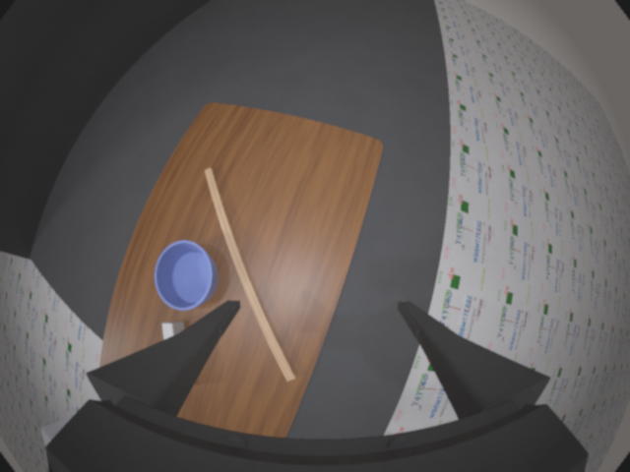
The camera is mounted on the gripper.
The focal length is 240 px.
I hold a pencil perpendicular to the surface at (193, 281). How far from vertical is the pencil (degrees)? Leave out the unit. 0
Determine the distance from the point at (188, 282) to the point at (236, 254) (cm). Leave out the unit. 6.4
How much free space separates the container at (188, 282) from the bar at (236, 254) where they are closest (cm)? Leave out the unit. 1.9
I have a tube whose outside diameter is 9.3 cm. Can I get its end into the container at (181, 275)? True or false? False
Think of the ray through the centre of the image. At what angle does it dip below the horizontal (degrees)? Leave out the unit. 76
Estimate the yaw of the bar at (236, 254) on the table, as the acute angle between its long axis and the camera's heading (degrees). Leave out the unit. 26
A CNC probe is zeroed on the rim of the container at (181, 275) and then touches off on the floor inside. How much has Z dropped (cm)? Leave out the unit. 2.5
